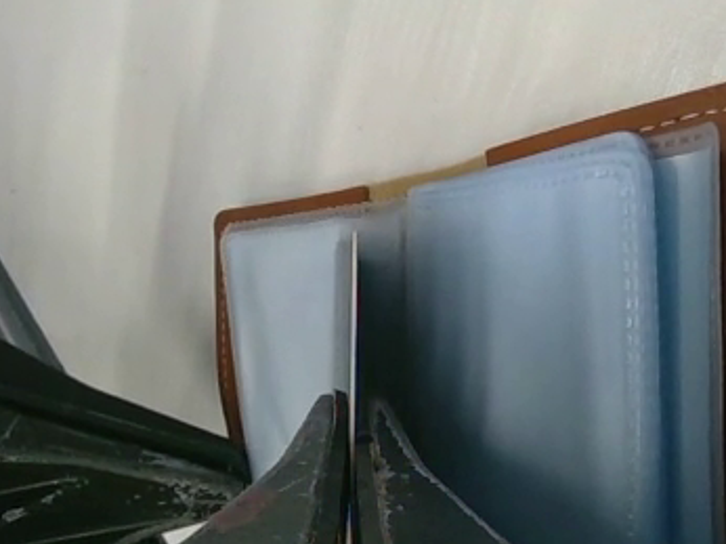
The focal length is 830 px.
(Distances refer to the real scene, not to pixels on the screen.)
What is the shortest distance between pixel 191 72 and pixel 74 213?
11.2cm

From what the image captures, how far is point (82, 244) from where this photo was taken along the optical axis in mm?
316

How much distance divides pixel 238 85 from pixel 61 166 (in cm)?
15.1

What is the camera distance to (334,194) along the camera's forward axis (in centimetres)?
17.9

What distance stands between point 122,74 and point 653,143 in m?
0.220

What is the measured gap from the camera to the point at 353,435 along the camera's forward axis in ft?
0.399

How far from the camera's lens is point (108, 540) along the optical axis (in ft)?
0.651

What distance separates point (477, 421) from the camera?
0.128 meters

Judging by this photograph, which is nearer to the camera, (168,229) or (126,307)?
(168,229)

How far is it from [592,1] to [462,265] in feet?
0.147

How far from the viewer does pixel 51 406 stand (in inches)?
7.23

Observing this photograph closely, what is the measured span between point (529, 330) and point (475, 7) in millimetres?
62

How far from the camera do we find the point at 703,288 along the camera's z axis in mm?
101

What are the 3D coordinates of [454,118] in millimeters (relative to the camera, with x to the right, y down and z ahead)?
(17, -28, 151)

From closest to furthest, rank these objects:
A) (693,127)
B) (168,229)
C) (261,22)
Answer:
1. (693,127)
2. (261,22)
3. (168,229)

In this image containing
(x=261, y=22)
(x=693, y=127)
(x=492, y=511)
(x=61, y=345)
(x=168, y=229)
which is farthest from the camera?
(x=61, y=345)

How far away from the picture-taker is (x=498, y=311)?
0.124m

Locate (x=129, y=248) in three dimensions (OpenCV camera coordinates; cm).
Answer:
(-7.9, -0.8, 27.8)

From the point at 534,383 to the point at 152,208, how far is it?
17.4 centimetres

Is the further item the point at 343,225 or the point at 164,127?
the point at 164,127

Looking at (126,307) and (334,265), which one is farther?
(126,307)

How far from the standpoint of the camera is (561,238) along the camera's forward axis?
0.114 m

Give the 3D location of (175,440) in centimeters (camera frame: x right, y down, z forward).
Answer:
(-4.4, 3.9, 19.1)
